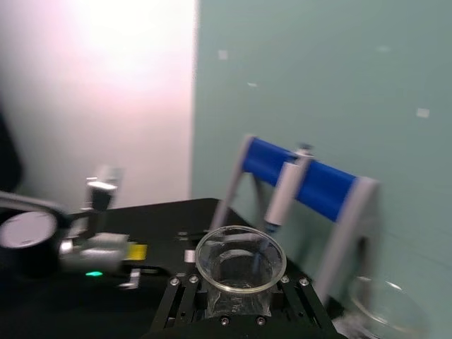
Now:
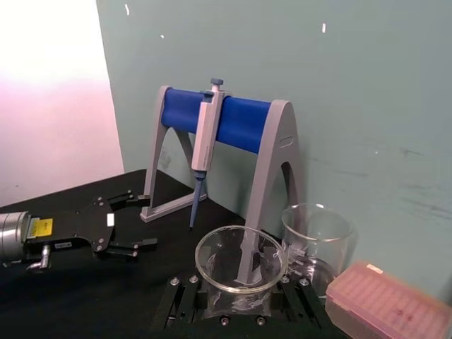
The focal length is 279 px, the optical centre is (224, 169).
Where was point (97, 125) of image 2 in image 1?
[175, 150]
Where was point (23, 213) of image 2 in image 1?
[126, 236]
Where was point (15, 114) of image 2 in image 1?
[113, 132]
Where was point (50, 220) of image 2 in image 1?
[144, 246]
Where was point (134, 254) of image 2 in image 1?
hidden
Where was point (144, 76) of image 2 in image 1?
[227, 116]
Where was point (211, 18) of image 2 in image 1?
[304, 80]
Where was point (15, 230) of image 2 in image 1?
[118, 251]
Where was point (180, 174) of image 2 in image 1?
[245, 211]
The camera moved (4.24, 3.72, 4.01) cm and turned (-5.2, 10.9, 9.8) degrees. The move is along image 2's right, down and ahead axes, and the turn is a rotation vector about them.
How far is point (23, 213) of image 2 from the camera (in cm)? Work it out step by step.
Match in image 1: (126, 236)
Lens distortion: small
Corrected for the turn = (126, 236) rotated by (5.2, -10.9, -9.8) degrees = (77, 236)
Parallax in x = 77 - 23 = 54 px
Pixels from centre = 77 - 224 = -147 px
Depth = (focal length * move right - pixels from centre * move ahead) / parallax = (279 * 4.24 - (-147) * 4.01) / 54 = (1182.96 - (-589.47)) / 54 = 1772.43 / 54 = 32.8 cm
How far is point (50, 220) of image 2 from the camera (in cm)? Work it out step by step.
Match in image 1: (144, 246)
Lens distortion: small
Corrected for the turn = (144, 246) rotated by (5.2, -10.9, -9.8) degrees = (99, 241)
Parallax in x = 99 - 50 = 49 px
Pixels from centre = 99 - 224 = -125 px
Depth = (focal length * move right - pixels from centre * move ahead) / parallax = (279 * 4.24 - (-125) * 4.01) / 49 = (1182.96 - (-501.25)) / 49 = 1684.21 / 49 = 34.4 cm
